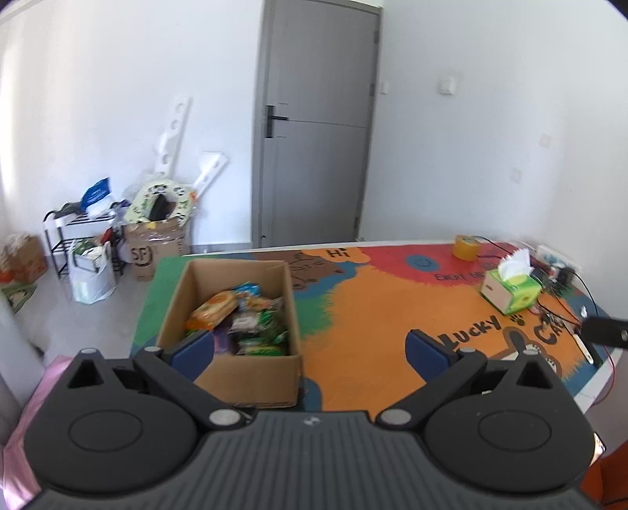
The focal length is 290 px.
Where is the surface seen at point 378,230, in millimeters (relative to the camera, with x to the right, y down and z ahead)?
(486, -230, 2046)

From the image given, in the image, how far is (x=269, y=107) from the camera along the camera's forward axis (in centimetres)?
175.2

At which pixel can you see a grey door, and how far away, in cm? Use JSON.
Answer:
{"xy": [318, 130], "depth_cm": 191.7}

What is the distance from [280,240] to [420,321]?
71.24 inches

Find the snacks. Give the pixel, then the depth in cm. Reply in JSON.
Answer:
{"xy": [243, 318], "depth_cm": 39.5}

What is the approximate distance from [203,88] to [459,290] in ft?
6.078

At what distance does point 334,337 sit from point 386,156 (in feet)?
5.600

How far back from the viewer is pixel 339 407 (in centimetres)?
33.5

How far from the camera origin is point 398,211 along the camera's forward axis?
5.824 feet

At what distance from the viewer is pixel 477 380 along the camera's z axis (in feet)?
0.268

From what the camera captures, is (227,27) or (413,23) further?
(227,27)

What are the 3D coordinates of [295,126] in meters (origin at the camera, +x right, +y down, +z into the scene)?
(-0.104, -0.944, 1.862)

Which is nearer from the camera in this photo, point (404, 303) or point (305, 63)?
point (404, 303)

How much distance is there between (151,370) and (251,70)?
6.646 feet

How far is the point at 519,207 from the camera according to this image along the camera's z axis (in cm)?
90.8

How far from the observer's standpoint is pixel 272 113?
1.776 meters

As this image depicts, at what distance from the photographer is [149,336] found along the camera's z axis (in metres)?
0.404

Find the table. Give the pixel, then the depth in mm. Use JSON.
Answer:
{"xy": [377, 314], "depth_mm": 512}

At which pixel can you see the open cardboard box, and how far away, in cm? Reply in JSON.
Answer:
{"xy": [240, 377], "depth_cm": 27.9}

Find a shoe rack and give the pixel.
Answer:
(73, 236)

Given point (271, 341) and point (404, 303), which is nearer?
point (271, 341)

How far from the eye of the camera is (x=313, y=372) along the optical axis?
38.4 cm
